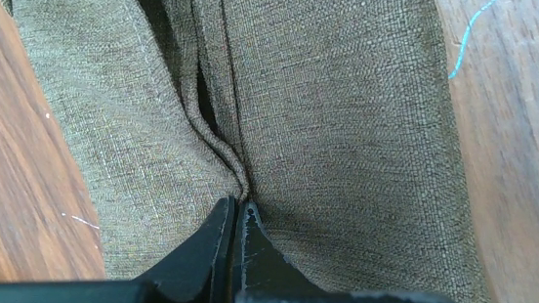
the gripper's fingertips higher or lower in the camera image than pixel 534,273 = higher
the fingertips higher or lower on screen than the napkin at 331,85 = lower
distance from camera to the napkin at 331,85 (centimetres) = 11.5
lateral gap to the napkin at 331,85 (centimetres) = right by 3.0
